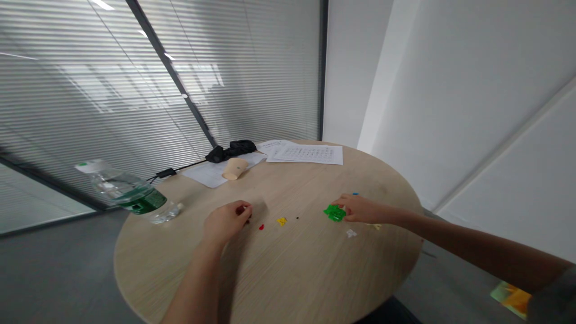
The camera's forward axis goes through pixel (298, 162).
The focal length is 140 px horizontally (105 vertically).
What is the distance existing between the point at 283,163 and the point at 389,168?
0.41m

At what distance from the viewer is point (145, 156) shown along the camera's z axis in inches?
45.90

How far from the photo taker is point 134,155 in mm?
1161

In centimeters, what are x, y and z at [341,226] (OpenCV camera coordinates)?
(9.8, 19.4, 32.7)

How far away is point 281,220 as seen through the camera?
349 millimetres

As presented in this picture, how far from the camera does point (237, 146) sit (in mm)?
665

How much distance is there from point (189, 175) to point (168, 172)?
73 mm

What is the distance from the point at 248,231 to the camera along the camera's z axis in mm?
330

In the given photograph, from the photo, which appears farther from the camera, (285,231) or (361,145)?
(361,145)

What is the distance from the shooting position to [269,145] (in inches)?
31.50

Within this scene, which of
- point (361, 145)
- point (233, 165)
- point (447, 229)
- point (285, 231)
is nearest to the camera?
point (447, 229)

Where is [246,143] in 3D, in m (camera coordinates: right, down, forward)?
(-0.248, -0.124, 0.690)

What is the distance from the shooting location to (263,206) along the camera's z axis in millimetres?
398

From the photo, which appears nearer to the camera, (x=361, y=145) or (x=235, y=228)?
(x=235, y=228)

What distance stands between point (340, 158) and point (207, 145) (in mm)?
1232

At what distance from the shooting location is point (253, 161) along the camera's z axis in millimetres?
627

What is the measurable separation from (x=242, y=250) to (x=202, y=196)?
25.0 centimetres

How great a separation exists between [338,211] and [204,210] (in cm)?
35.6

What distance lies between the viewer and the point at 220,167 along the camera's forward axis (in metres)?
0.62

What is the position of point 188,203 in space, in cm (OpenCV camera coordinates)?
(-31.3, 15.6, 41.0)

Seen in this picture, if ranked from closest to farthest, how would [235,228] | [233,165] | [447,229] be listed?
1. [447,229]
2. [235,228]
3. [233,165]

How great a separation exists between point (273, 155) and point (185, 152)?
3.392 ft
